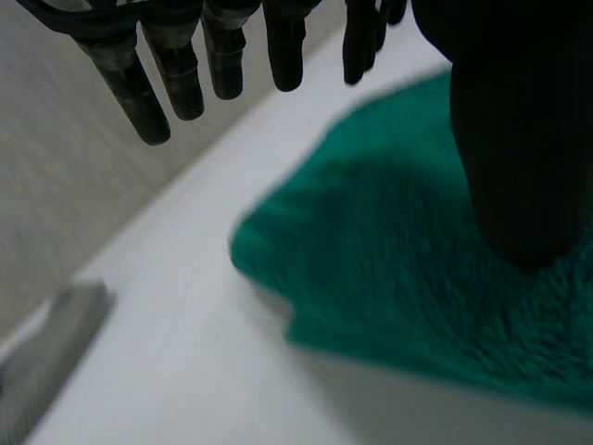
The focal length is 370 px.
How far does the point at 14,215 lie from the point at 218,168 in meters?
0.327

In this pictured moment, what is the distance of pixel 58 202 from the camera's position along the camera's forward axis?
583mm

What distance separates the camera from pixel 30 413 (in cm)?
29.2

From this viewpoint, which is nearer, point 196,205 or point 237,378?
point 237,378

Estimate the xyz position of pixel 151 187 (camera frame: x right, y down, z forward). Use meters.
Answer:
(-0.263, -0.068, 0.654)

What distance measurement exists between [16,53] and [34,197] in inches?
8.26

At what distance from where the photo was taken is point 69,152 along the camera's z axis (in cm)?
57.9

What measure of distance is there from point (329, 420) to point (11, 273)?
61.5cm

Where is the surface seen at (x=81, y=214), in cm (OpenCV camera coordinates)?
(-36.1, -1.8, 60.3)

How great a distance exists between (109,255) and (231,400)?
0.438 meters

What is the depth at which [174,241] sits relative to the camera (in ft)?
1.369

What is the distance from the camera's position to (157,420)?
0.216 meters

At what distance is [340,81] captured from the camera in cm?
49.4

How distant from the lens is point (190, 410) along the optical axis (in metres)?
0.208

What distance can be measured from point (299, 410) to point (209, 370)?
0.076 m

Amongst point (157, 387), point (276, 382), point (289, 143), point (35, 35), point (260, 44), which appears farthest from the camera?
point (260, 44)

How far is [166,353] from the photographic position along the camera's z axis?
0.261 meters

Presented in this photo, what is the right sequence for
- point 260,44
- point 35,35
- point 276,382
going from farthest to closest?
point 260,44 > point 35,35 > point 276,382

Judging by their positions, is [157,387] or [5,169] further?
[5,169]

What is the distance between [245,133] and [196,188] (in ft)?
0.462

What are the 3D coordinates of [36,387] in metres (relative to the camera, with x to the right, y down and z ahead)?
(-0.220, 0.137, 0.304)

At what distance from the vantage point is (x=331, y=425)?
16.0 cm

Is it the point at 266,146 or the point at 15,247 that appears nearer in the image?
the point at 266,146
